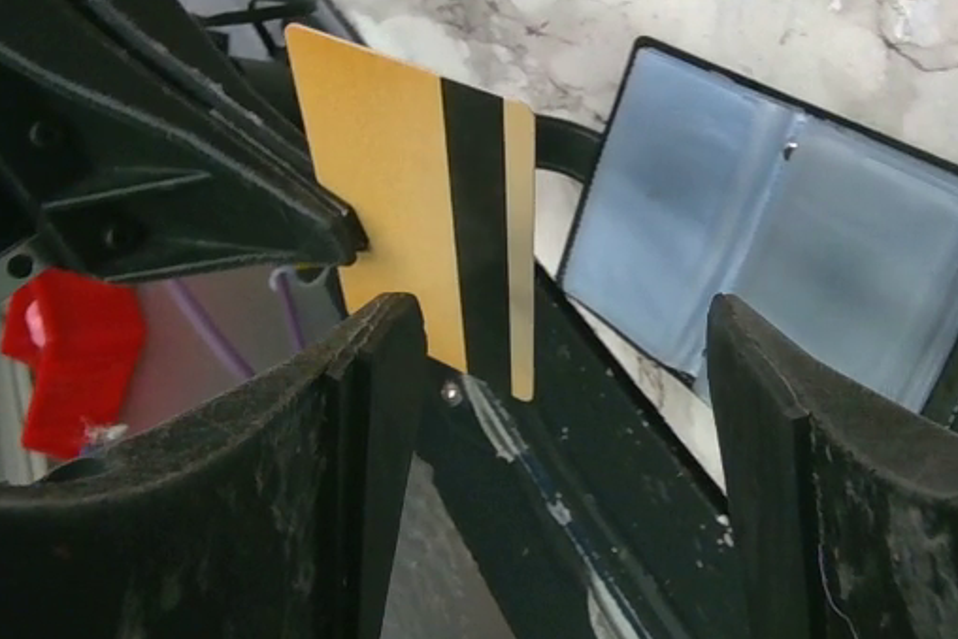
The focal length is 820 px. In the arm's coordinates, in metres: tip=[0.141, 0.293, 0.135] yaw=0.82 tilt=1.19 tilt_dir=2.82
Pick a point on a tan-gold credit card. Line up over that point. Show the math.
Tan-gold credit card: pixel (423, 144)
Where the gripper would land: (858, 308)
Error right in the picture ≈ -0.019 m
Error up in the picture ≈ 0.032 m
Picture right, in the arm's axes = (cos(yaw), sin(yaw)) = (cos(0.82), sin(0.82)) = (0.682, 0.731)
Picture up, in the arm's axes = (-sin(yaw), cos(yaw)) = (-0.731, 0.682)
Move = error right * picture right + error up * picture up = -0.019 * (0.682, 0.731) + 0.032 * (-0.731, 0.682) = (-0.036, 0.008) m
New position = tip + move = (0.141, 0.293) + (-0.036, 0.008) = (0.105, 0.301) m
Distance to move = sqrt((-0.036)^2 + 0.008^2) = 0.037 m
Lined up before the move (within 0.02 m)? 0.037 >= 0.02, so no
